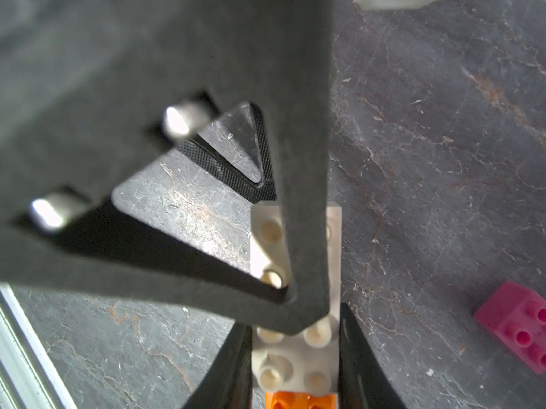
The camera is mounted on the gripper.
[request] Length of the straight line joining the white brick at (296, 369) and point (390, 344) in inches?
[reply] I get 4.1 inches.
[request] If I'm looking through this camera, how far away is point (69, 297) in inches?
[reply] Its depth is about 7.6 inches.
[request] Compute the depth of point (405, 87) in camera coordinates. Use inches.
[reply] 5.8 inches from the camera.
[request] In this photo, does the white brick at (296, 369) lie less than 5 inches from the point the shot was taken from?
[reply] yes
